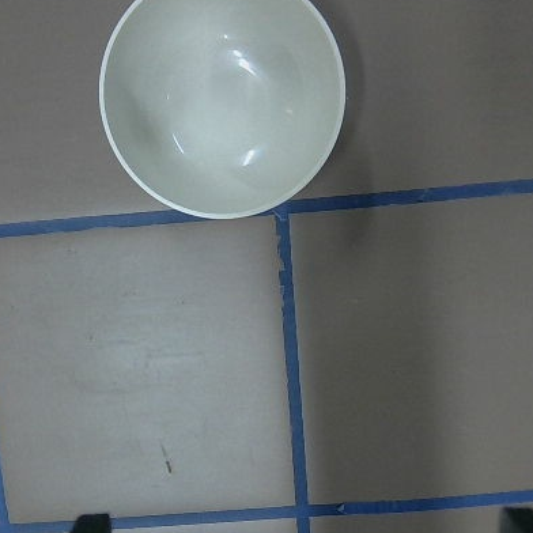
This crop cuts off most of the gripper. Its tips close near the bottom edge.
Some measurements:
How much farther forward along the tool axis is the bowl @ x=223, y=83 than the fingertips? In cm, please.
Around 30.9 centimeters

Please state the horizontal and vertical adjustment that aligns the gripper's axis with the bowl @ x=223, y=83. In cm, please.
3.5 centimeters to the left / 17.6 centimeters up

